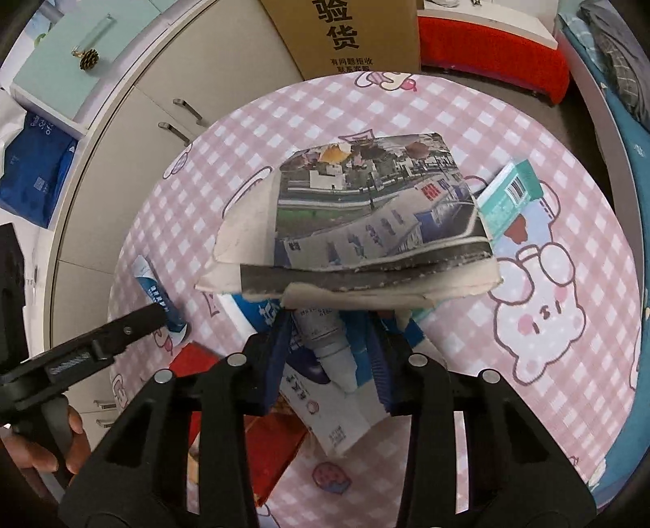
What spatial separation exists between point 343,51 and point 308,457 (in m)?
0.984

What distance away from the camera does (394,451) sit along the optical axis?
0.371 ft

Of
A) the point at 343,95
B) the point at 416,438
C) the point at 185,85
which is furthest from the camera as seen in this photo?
the point at 185,85

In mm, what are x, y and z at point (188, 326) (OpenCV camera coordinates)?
(-114, 62, 176)

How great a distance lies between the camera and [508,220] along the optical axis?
11.9 cm

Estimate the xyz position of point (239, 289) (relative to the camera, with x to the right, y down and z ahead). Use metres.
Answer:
(-0.037, 0.016, 0.099)

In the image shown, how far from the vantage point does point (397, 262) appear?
0.354 ft

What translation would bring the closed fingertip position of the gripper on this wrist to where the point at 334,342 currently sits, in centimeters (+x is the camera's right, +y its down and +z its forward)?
(0.2, 0.8, -1.2)

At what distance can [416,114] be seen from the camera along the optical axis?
0.522 feet

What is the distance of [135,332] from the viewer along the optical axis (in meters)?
0.121

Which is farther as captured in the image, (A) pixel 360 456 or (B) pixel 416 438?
(A) pixel 360 456

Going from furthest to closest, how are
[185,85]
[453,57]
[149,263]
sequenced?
[453,57]
[185,85]
[149,263]

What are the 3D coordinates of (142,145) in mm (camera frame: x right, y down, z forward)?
(-398, -226, 397)

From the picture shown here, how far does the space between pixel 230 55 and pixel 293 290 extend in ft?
2.471

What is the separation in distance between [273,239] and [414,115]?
0.139 metres

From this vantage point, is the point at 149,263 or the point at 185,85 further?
the point at 185,85

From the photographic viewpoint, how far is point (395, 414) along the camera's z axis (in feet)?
0.205

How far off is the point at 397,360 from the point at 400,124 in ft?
0.514

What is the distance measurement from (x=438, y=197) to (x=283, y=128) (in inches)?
5.60

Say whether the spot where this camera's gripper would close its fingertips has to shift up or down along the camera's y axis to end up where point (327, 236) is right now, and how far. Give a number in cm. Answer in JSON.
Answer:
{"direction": "up", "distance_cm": 4.3}

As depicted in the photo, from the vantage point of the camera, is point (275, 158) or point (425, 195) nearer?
point (425, 195)

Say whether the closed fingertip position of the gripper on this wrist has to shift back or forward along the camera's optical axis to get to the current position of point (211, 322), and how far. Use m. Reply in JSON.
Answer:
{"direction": "forward", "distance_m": 0.041}

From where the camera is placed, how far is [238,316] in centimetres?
12.3

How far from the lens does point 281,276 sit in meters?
0.103

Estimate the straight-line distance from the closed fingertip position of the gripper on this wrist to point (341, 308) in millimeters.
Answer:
35

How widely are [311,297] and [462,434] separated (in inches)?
5.04

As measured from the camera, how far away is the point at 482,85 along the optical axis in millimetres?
861
